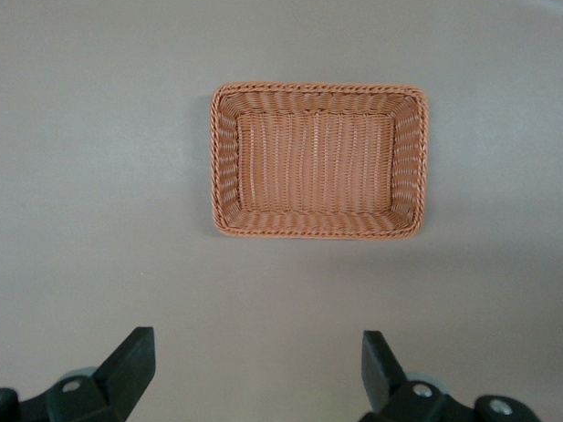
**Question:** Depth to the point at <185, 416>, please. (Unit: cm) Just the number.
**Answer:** 68.5

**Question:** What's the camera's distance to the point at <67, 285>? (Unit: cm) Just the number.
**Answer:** 65.8

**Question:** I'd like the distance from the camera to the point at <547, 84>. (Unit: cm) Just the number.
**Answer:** 61.6

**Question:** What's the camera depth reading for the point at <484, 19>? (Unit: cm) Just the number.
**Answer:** 60.5

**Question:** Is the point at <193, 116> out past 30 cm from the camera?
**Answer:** yes

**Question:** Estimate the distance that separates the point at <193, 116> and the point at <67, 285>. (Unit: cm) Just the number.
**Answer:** 39.7

